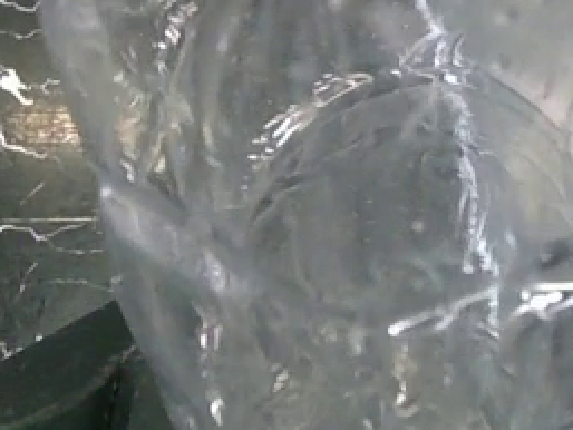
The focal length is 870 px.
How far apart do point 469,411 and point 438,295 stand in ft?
0.053

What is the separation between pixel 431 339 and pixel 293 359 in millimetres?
14

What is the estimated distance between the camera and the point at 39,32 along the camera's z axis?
483 mm

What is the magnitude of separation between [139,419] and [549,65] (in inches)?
2.10

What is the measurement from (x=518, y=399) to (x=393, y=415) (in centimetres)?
1.3

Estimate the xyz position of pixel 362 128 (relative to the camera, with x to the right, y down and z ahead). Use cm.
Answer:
(0.7, -0.8, 7.5)

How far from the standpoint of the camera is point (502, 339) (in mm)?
84

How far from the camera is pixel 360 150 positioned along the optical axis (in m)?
0.076

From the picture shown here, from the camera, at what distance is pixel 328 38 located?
72 mm

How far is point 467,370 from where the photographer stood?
0.087 meters

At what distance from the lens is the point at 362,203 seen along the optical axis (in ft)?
0.255

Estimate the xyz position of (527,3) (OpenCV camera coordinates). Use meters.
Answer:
(0.020, -0.018, 0.070)

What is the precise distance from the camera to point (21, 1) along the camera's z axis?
0.487 m

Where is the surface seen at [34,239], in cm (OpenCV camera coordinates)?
(-11.8, 1.1, 44.0)

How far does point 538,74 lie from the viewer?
7.2 centimetres

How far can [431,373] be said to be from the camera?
0.086 m
